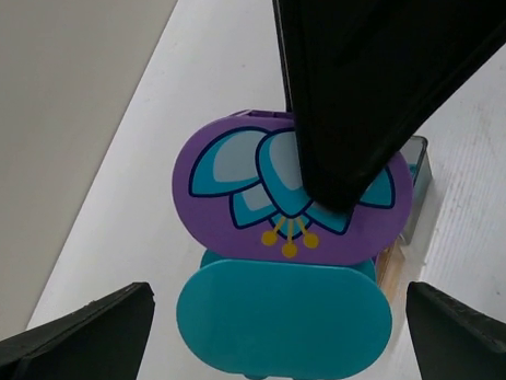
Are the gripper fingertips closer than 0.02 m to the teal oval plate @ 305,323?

No.

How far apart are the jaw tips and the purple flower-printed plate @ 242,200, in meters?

0.047

